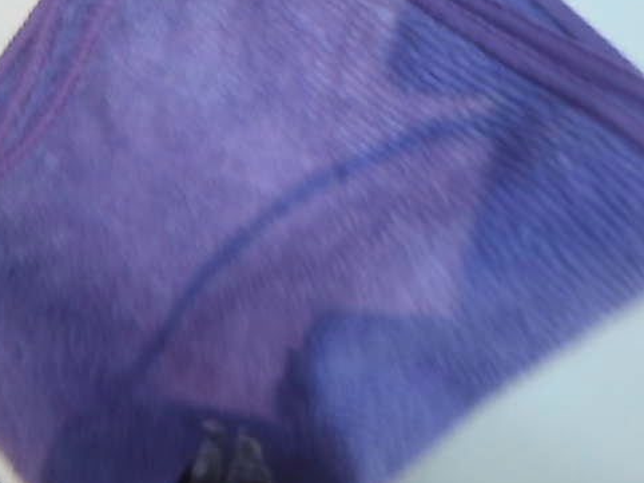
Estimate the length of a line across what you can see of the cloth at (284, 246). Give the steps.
Actual span ≈ 15.0 cm
Edge pixels: (22, 28), (475, 405)
Apparent span = √((475 - 22)² + (405 - 28)²) = 589 px
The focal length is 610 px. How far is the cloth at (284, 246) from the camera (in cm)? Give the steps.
Distance = focal length × actual span / apparent span = 610 × 15.0 / 589 = 15.5 cm
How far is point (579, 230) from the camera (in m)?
0.126
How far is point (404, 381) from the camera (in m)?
0.145
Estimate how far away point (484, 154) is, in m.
0.128
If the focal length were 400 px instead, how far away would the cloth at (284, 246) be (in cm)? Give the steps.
Distance = focal length × actual span / apparent span = 400 × 15.0 / 589 = 10.2 cm
